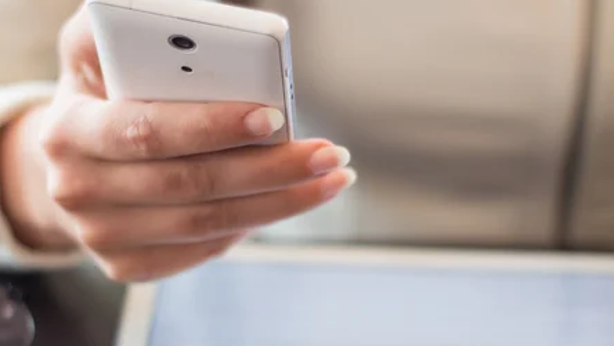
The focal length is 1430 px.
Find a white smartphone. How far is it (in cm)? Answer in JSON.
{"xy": [191, 51], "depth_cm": 45.0}
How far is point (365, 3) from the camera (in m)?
0.637
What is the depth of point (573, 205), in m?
0.642
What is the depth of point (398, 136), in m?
0.651
